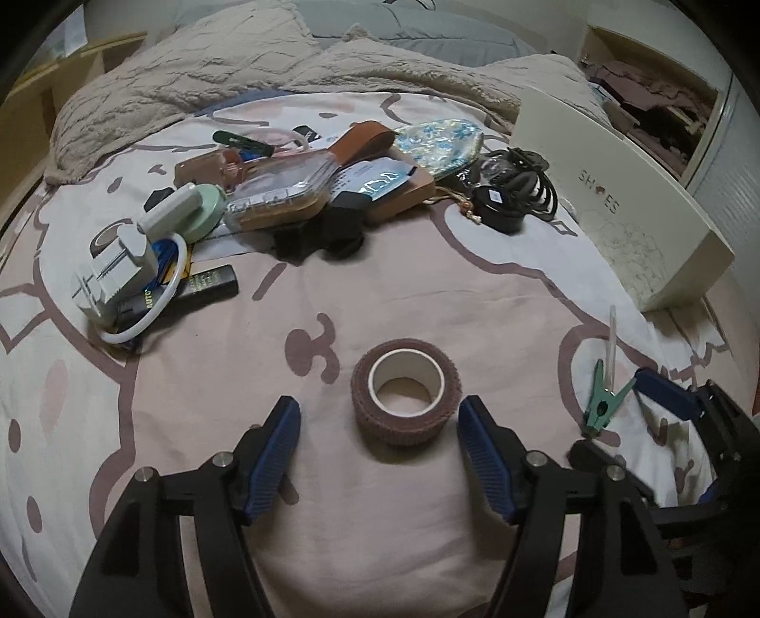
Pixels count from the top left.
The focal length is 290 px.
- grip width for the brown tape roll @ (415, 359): 0.04m
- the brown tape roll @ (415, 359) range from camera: 0.12m
